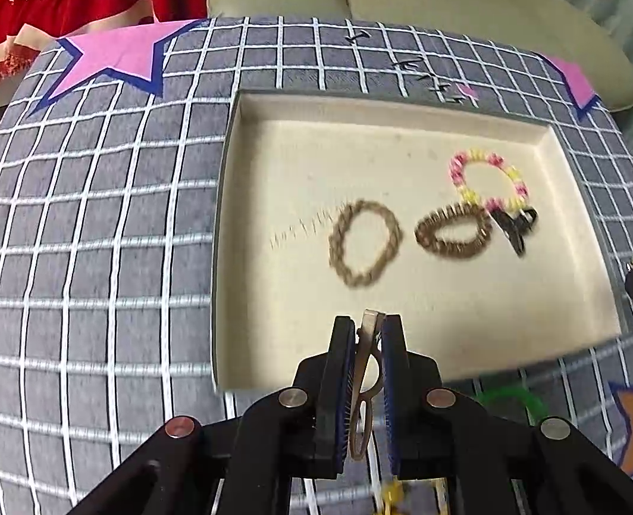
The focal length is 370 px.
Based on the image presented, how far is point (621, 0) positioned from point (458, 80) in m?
0.858

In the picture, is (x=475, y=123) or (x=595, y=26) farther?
(x=595, y=26)

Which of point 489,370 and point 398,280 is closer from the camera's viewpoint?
point 489,370

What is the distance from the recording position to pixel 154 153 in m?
0.262

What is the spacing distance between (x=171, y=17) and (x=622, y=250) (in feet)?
2.776

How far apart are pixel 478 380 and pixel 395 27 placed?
0.381m

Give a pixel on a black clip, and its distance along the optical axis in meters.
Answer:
(514, 227), 0.255 meters

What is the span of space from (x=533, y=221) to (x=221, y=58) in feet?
1.060

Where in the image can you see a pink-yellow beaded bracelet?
[487, 183]

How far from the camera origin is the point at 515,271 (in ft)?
0.814

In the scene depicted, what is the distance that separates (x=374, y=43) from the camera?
1.125ft

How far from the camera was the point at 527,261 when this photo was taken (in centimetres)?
25.3

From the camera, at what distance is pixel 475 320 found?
0.756 feet

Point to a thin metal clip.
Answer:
(365,385)

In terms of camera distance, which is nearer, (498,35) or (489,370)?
(489,370)

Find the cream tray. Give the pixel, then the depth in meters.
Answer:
(270,349), 0.213 meters

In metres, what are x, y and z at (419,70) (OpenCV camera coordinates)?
(0.101, -0.190, 0.328)

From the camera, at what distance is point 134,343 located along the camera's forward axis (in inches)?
8.16

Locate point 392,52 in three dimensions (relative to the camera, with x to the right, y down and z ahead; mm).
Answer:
(75, -217, 340)

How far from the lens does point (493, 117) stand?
10.86 inches

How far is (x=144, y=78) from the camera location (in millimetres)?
293
